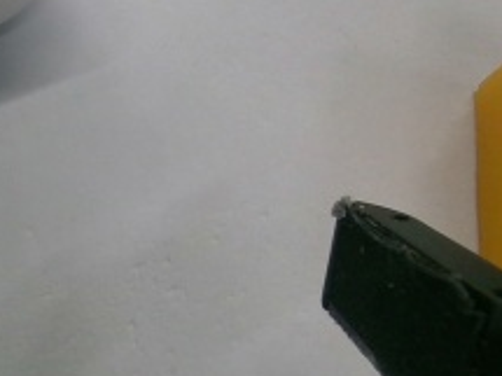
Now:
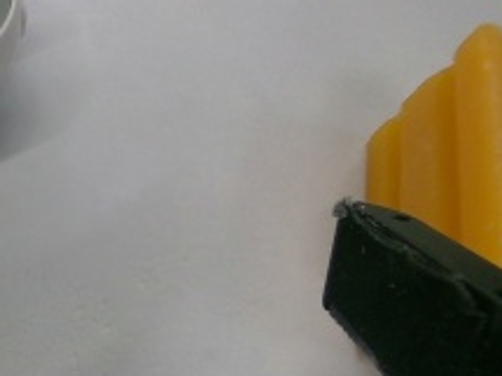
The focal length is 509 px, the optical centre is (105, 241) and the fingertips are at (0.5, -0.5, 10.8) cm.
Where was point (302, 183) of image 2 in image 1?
[398, 134]
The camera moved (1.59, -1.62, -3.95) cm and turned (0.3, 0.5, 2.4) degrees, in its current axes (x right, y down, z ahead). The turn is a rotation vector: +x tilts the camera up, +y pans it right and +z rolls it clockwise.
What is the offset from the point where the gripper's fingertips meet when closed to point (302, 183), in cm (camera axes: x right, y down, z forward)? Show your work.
Same point in image 1: (398, 134)
Lens distortion: small
With the camera's turn undone = (398, 134) rotated by (-0.3, -0.5, -2.4) degrees = (387, 125)
Shift in x = 387 − 302 = 85 px
Pixels from centre = 387 − 105 = 282 px
Depth = (focal length × move right − pixels from centre × move ahead) / shift = (509 × 1.59 − 282 × (-3.95)) / 85 = (809.31 − (-1113.9)) / 85 = 1923.21 / 85 = 22.6 cm
Right of the camera = (x − centre x) × depth / focal length = (302 − 105) × 22.6 / 509 = 8.7 cm
Down from the camera = (y − centre y) × depth / focal length = (183 − 241) × 22.6 / 509 = -2.6 cm
Offset = (right, down, depth) − fingertips = (8.7, -2.6, 22.6) − (0.5, -0.5, 10.8) = (8.2, -2.1, 11.8) cm
Is that point where the fingertips would close? no
